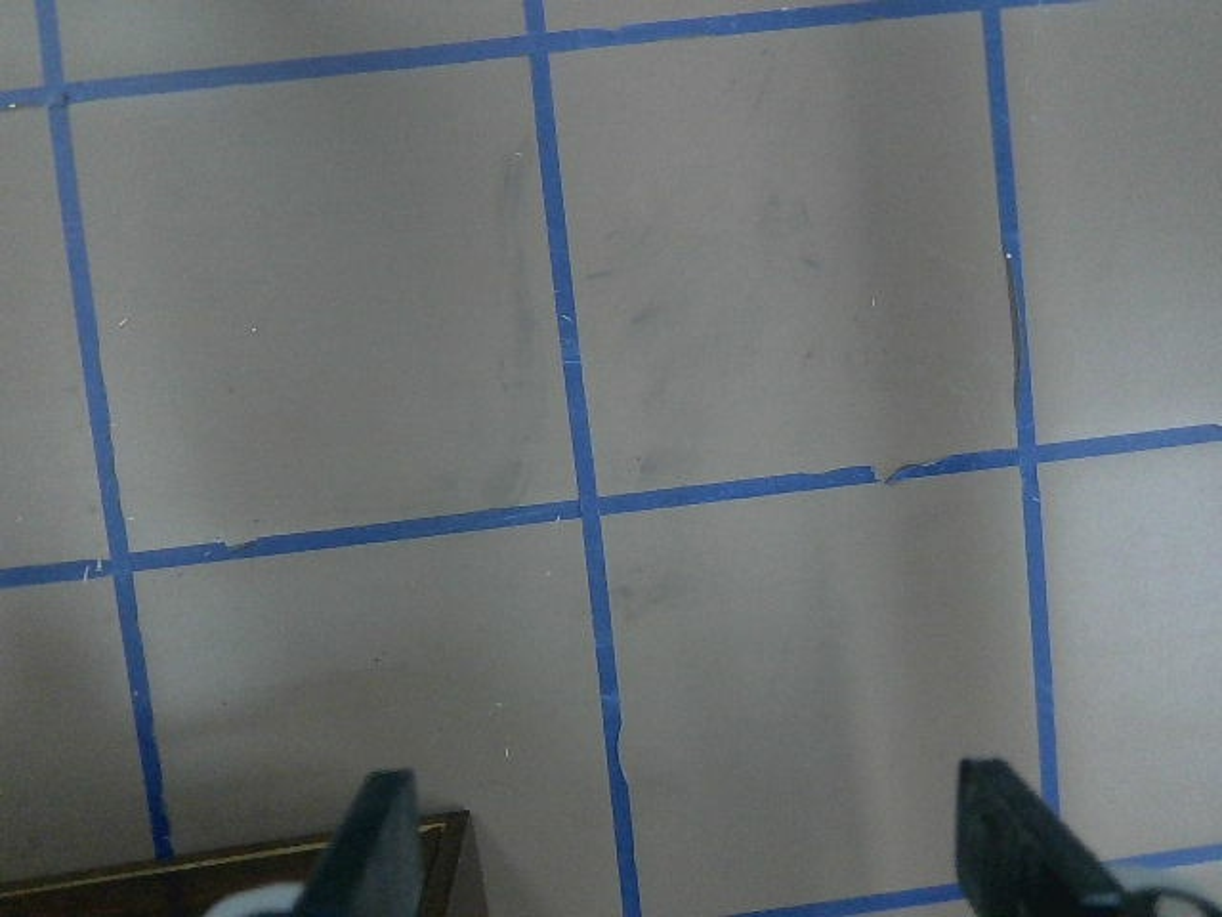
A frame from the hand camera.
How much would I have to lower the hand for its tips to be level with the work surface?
0.312 m
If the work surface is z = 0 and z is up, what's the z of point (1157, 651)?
0.000 m
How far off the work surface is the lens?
0.466 m
